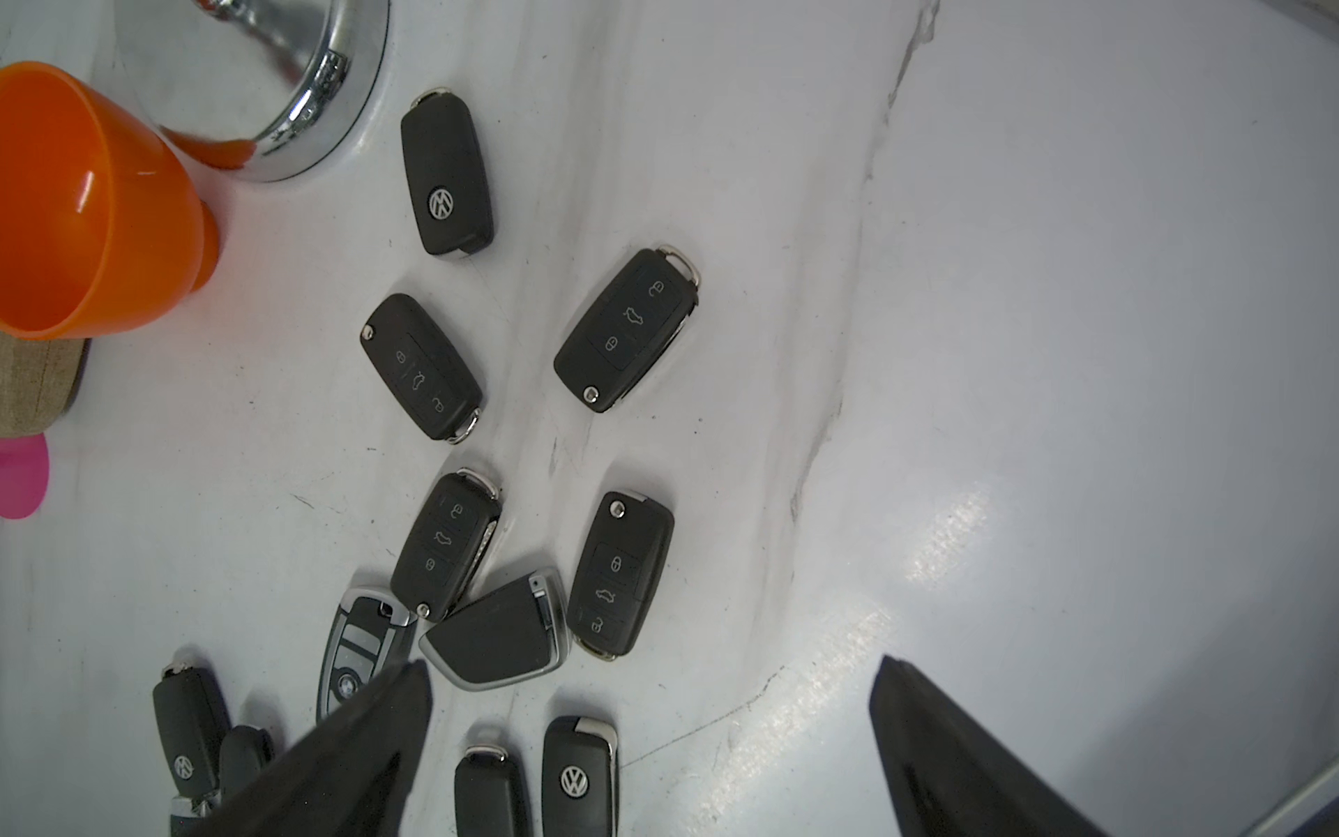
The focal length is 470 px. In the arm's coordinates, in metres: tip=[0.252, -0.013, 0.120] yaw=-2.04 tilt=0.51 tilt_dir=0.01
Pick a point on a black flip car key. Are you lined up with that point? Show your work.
Black flip car key: pixel (625, 550)
Going straight down, the gripper lands at: (718, 542)
Offset right in the image ~ -0.037 m
Offset up in the image ~ -0.002 m
Image right, in the arm's axes = (cos(yaw), sin(yaw)) = (cos(-2.04), sin(-2.04)) = (-0.452, -0.892)
Image up, in the arm's axes = (-sin(yaw), cos(yaw)) = (0.892, -0.452)
Move = offset right * image right + offset up * image up = -0.037 * (-0.452, -0.892) + (-0.002) * (0.892, -0.452) = (0.015, 0.034) m
Target = tip + move = (0.252, -0.013) + (0.015, 0.034) = (0.267, 0.021) m
Distance to move = sqrt(0.015**2 + 0.034**2) = 0.037 m
Lined up (within 0.02 m)? 0.037 >= 0.02, so no
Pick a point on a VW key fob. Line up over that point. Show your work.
VW key fob: pixel (579, 794)
Going straight down, the gripper lands at: (718, 542)
Offset right in the image ~ -0.058 m
Offset up in the image ~ -0.105 m
Image right, in the arm's axes = (cos(yaw), sin(yaw)) = (cos(-2.04), sin(-2.04)) = (-0.452, -0.892)
Image up, in the arm's axes = (-sin(yaw), cos(yaw)) = (0.892, -0.452)
Move = offset right * image right + offset up * image up = -0.058 * (-0.452, -0.892) + (-0.105) * (0.892, -0.452) = (-0.067, 0.099) m
Target = tip + move = (0.252, -0.013) + (-0.067, 0.099) = (0.185, 0.086) m
Distance to move = sqrt((-0.067)**2 + 0.099**2) = 0.120 m
Lined up before the move (within 0.02 m)? 0.120 >= 0.02, so no
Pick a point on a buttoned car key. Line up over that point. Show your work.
Buttoned car key: pixel (621, 338)
Going straight down, the gripper lands at: (718, 542)
Offset right in the image ~ -0.038 m
Offset up in the image ~ 0.080 m
Image right, in the arm's axes = (cos(yaw), sin(yaw)) = (cos(-2.04), sin(-2.04)) = (-0.452, -0.892)
Image up, in the arm's axes = (-sin(yaw), cos(yaw)) = (0.892, -0.452)
Move = offset right * image right + offset up * image up = -0.038 * (-0.452, -0.892) + 0.080 * (0.892, -0.452) = (0.089, -0.002) m
Target = tip + move = (0.252, -0.013) + (0.089, -0.002) = (0.341, -0.015) m
Distance to move = sqrt(0.089**2 + (-0.002)**2) = 0.089 m
Lined up before the move (within 0.02 m)? 0.089 >= 0.02, so no
